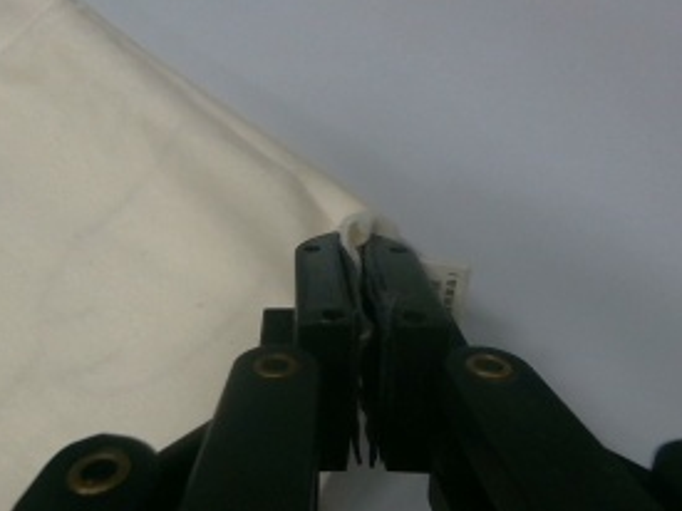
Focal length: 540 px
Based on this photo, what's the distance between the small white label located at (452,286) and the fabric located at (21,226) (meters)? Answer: 0.111 meters
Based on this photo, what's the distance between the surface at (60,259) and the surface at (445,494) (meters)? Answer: 0.104 meters
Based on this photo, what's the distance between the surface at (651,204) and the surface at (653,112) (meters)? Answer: 0.031 meters
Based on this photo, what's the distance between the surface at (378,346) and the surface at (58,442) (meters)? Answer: 0.062 meters
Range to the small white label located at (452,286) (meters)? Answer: 0.106 meters
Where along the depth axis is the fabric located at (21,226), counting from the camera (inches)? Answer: 5.4 inches
